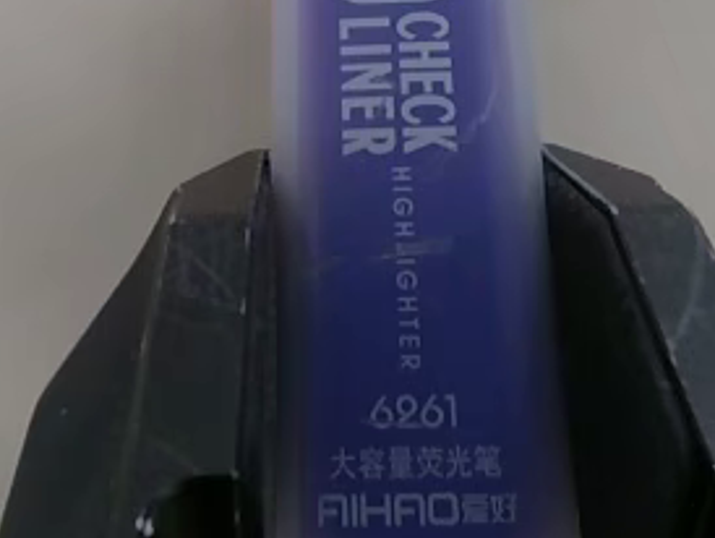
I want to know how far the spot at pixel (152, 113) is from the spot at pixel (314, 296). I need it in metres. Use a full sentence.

The spot at pixel (314, 296) lies at a distance from the spot at pixel (152, 113) of about 0.04 m.

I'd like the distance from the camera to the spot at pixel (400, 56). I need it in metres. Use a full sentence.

In this image, the depth of the spot at pixel (400, 56) is roughly 0.09 m.

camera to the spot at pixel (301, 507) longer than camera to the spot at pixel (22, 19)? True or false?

false

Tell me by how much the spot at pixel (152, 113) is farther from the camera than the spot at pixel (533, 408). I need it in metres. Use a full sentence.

The depth offset of the spot at pixel (152, 113) relative to the spot at pixel (533, 408) is 0.03 m.

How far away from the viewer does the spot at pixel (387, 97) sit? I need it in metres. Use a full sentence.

The spot at pixel (387, 97) lies at roughly 0.09 m from the camera.

